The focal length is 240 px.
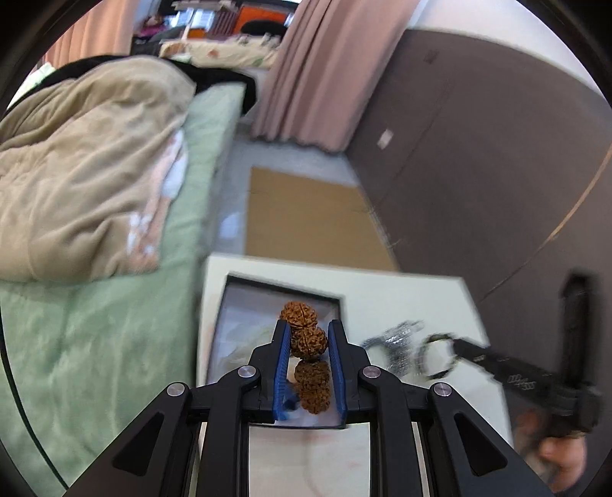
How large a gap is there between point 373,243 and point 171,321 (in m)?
1.02

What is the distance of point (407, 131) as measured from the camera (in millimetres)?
979

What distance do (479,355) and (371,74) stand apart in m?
1.56

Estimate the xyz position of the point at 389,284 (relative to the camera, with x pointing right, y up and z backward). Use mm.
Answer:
(118, -27, -325)

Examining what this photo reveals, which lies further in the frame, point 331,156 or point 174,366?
point 331,156

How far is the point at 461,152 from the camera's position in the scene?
2.274 ft

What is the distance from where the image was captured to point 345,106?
1241 mm

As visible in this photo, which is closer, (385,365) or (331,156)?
(385,365)

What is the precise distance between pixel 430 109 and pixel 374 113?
51.8 centimetres

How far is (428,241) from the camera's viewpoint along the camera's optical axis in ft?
2.87

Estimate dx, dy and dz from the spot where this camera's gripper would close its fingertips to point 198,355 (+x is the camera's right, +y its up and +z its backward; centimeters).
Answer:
(-9.8, -4.6, -5.5)

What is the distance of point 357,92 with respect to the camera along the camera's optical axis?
1153 millimetres

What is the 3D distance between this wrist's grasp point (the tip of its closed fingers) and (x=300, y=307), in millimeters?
12

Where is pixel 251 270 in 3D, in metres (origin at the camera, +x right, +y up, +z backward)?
(-0.065, -0.005, -0.263)

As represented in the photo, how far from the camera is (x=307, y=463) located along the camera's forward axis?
0.15 meters

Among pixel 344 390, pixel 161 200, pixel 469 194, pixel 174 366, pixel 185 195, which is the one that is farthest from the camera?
pixel 469 194

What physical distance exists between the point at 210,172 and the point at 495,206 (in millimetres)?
820

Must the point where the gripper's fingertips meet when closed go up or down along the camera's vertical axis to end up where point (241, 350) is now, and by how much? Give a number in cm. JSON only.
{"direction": "down", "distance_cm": 3.7}

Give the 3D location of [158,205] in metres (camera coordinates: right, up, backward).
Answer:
(-0.198, 0.080, -0.259)

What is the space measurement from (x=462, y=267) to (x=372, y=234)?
516 millimetres

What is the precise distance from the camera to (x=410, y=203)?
3.218 ft

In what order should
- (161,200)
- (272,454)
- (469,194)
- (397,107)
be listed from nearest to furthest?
(272,454) → (161,200) → (469,194) → (397,107)

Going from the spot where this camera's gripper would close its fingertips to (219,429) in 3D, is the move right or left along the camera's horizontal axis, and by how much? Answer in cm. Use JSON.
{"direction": "left", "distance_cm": 2.5}

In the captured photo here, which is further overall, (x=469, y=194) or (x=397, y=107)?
(x=397, y=107)

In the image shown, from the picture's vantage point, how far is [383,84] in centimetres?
113.9

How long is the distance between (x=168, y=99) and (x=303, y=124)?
3.919 feet

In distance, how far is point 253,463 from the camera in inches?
5.56
